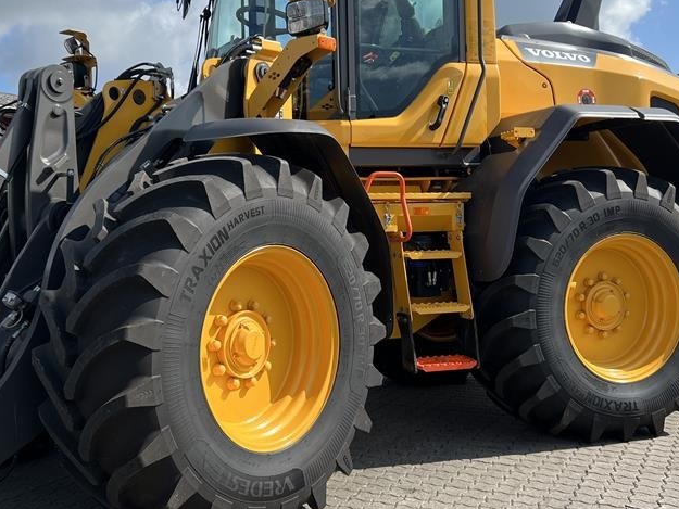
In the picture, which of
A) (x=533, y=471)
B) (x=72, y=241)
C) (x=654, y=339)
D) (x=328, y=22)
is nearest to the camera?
(x=72, y=241)

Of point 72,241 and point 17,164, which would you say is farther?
point 17,164

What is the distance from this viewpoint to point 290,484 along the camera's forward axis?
10.9ft

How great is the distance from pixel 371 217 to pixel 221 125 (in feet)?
3.12

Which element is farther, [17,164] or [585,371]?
[585,371]

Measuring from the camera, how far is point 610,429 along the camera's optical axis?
15.8 feet

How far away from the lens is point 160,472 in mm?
2944

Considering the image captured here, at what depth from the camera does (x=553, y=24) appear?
5.89 meters

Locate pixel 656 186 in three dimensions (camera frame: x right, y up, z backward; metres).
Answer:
(1.91, 0.42, -5.15)

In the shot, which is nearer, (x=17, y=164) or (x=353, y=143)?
(x=17, y=164)

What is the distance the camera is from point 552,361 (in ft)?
15.1

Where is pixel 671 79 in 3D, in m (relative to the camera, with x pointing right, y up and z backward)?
(2.42, 1.28, -6.21)

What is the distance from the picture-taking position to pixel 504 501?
389 centimetres

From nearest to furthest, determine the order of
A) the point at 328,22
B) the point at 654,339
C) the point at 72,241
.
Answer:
the point at 72,241 < the point at 328,22 < the point at 654,339

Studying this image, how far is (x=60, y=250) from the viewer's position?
320 cm

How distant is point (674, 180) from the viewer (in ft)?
18.8

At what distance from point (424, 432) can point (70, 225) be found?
2701mm

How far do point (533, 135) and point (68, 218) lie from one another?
282 centimetres

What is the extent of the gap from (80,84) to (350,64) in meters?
2.07

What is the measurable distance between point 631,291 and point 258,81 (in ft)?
8.89

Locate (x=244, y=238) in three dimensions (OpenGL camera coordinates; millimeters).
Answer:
(-378, 65, -3292)

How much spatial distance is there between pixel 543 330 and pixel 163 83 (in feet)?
8.29

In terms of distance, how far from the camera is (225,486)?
311cm
